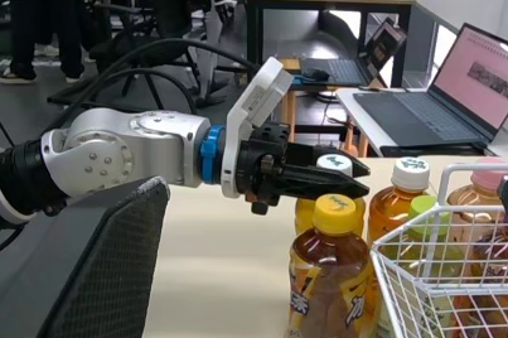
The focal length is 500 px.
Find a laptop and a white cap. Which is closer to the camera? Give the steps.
Laptop: at (487, 71), depth ≈ 116.4 cm
White cap: at (411, 172), depth ≈ 39.1 cm
Compare the depths: 39.1 < 116.4
Closer: white cap
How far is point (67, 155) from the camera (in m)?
0.37
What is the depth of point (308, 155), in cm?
41.5
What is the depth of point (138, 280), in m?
0.08
